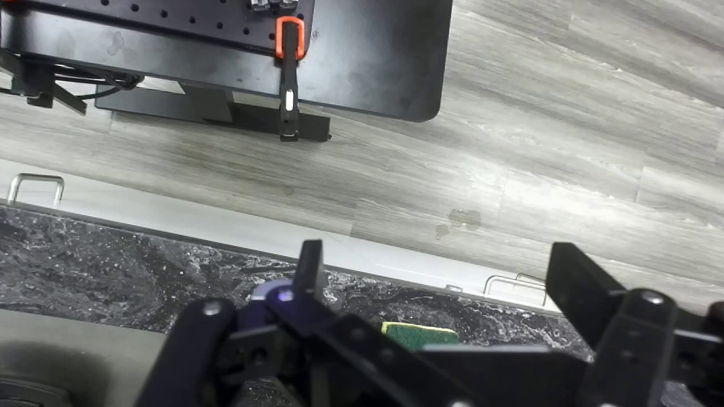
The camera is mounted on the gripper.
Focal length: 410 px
Relative to the camera, pixel (x=120, y=373) sits at a depth of 48.6 cm.
From the viewpoint of this photo, pixel (x=570, y=305) is 14.5 cm away.
The Euclidean distance from pixel (x=570, y=305) to pixel (x=176, y=65) measures 42.1 cm.
From the viewpoint of this photo, pixel (x=688, y=135) is 167.4 cm away.
From the viewpoint of this photo, pixel (x=438, y=363) is 8.5 cm away.
Looking through the camera, pixel (x=527, y=196) is about 147.6 cm away.
